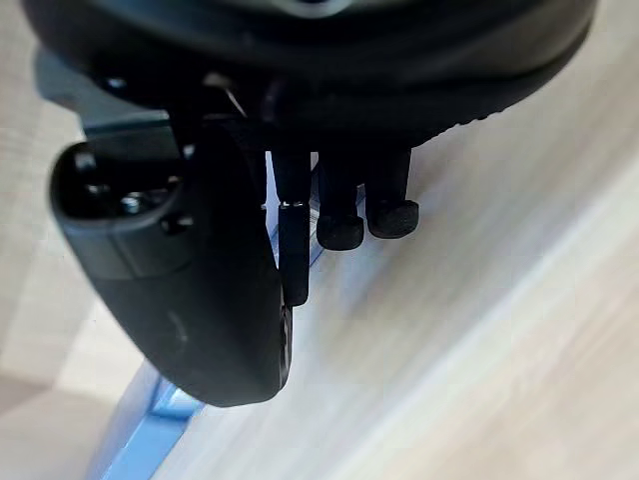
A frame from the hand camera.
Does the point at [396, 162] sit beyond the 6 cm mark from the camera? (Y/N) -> Y
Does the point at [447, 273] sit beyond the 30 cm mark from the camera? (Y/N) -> N
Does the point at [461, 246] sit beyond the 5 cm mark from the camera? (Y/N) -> Y
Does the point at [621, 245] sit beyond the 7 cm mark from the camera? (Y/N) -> Y
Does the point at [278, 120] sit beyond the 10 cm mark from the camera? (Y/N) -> N
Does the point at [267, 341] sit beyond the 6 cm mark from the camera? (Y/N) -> Y
